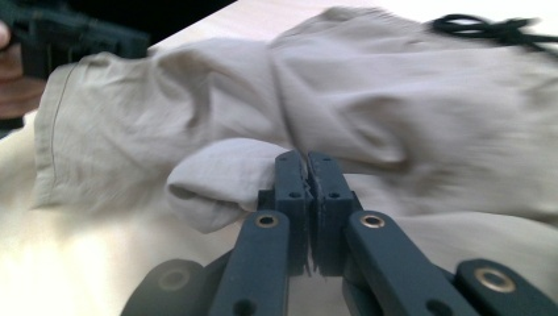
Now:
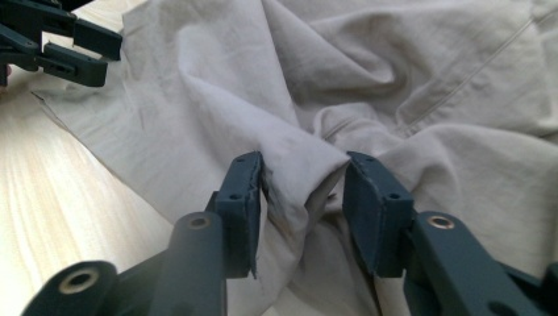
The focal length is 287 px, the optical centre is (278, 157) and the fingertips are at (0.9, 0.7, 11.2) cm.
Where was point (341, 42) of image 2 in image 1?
[352, 119]
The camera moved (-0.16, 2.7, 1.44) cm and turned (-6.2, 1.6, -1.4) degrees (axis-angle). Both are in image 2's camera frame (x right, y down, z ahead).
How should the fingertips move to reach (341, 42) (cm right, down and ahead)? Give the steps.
Match in image 1: (352, 119)
Lens distortion: small
With the camera's turn undone = (352, 119) rotated by (6.2, -1.6, 1.4) degrees = (346, 89)
Parallax in y = 89 - 42 = 47 px
Pixels from centre = 89 - 157 = -68 px
Depth = (focal length × move down - pixels from centre × move ahead) / parallax = (287 × 2.7 - (-68) × 1.44) / 47 = (774.9 - (-97.92)) / 47 = 872.82 / 47 = 18.6 cm
Right of the camera = (x - centre x) × depth / focal length = (341 - 278) × 18.6 / 287 = 4.1 cm
Down from the camera = (y - centre y) × depth / focal length = (42 - 157) × 18.6 / 287 = -7.5 cm
From the fingertips = (right, down, depth) - fingertips = (4.1, -7.5, 18.6) - (0.9, 0.7, 11.2) = (3.2, -8.2, 7.4) cm
Between the fingers? no
